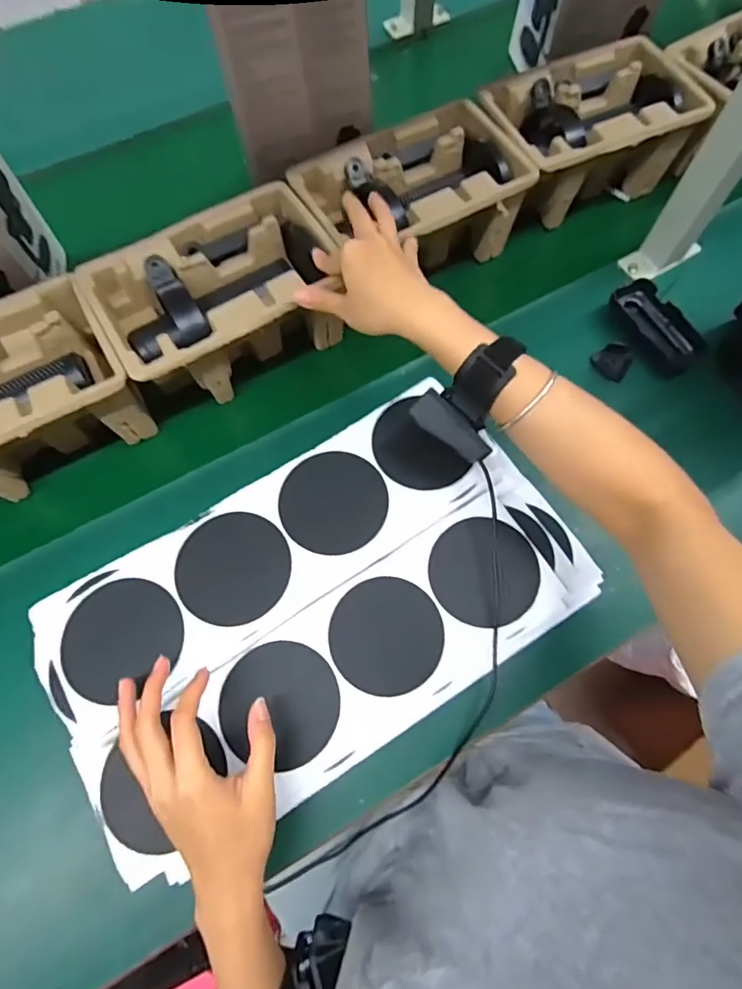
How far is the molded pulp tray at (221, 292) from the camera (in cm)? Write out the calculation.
Endpoints: (108, 340), (334, 241)
Actual size ≈ 25.0 cm
Apparent size = sqrt((334 - 108)^2 + (340 - 241)^2) = 247 px
Focal length ≈ 510 px
Distance from the camera = focal length * actual size / apparent size = 510 * 25.0 / 247 = 51.6 cm
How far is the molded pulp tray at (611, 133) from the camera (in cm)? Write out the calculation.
Endpoints: (479, 93), (714, 106)
Actual size ≈ 27.7 cm
Apparent size = sqrt((714 - 479)^2 + (106 - 93)^2) = 235 px
Distance from the camera = focal length * actual size / apparent size = 510 * 27.7 / 235 = 60.1 cm
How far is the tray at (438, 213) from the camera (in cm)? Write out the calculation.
Endpoints: (330, 236), (528, 158)
Actual size ≈ 23.3 cm
Apparent size = sqrt((528 - 330)^2 + (236 - 158)^2) = 213 px
Distance from the camera = focal length * actual size / apparent size = 510 * 23.3 / 213 = 55.8 cm
